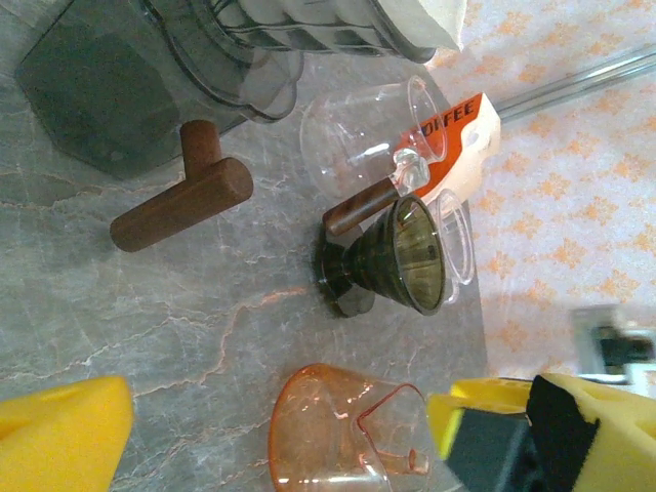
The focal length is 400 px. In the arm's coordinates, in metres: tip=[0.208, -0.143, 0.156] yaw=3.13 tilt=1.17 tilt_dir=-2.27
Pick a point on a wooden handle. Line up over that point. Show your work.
Wooden handle: at (179, 200)
Where the gripper would land: (48, 395)
Offset right in the image ≈ 0.008 m
Offset up in the image ≈ 0.077 m
Image right, in the arm's axes = (cos(yaw), sin(yaw)) = (cos(3.13), sin(3.13)) = (-1.000, 0.012)
Image up, in the arm's axes = (-sin(yaw), cos(yaw)) = (-0.012, -1.000)
Move = offset right × image right + offset up × image up = 0.008 × (-1.000, 0.012) + 0.077 × (-0.012, -1.000) = (-0.009, -0.077) m
Target = tip + move = (0.208, -0.143) + (-0.009, -0.077) = (0.199, -0.220) m
Length of the move = √((-0.009)² + (-0.077)²) = 0.078 m
Already lined up (within 0.02 m)? 0.078 ≥ 0.02, so no
